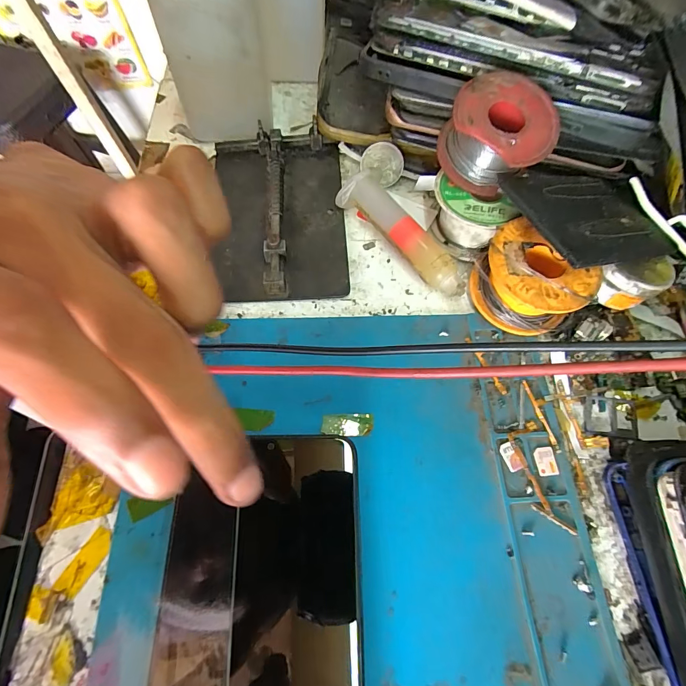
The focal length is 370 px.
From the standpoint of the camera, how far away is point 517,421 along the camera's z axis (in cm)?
17.6

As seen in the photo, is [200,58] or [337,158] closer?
[200,58]

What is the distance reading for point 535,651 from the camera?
0.142m

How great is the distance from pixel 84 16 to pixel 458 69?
143.5cm

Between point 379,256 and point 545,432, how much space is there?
126 millimetres

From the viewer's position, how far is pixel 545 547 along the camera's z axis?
0.156 meters

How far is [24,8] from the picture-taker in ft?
3.270

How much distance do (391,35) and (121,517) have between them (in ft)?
0.906

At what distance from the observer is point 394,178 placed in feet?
0.762

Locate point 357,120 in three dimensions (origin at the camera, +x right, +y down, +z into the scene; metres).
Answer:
(0.009, -0.143, 0.238)

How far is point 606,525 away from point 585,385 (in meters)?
0.063

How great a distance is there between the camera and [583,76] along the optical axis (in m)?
0.184

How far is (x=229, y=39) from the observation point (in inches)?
7.56

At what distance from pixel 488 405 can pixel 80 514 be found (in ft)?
0.619

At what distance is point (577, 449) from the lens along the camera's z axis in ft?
0.565

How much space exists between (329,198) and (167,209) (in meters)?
0.162

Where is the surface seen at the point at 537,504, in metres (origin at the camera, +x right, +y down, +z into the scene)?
(0.085, 0.071, 0.162)

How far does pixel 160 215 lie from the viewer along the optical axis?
0.079 meters

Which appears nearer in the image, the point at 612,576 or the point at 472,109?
the point at 612,576

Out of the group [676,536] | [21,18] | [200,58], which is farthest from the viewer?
[21,18]

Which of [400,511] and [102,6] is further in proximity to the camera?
[102,6]

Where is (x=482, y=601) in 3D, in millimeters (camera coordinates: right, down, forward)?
(56, 104, 149)

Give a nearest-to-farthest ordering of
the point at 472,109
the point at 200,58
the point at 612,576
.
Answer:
the point at 612,576 → the point at 472,109 → the point at 200,58
